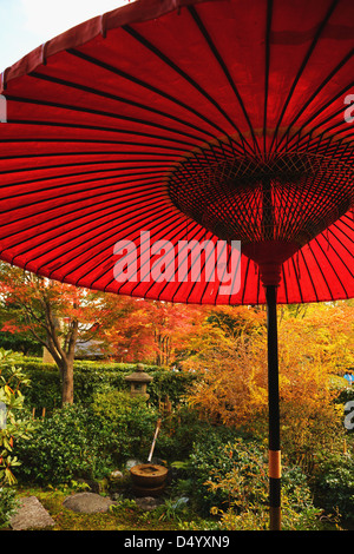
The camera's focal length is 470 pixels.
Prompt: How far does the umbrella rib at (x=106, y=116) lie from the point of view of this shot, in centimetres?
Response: 207 cm

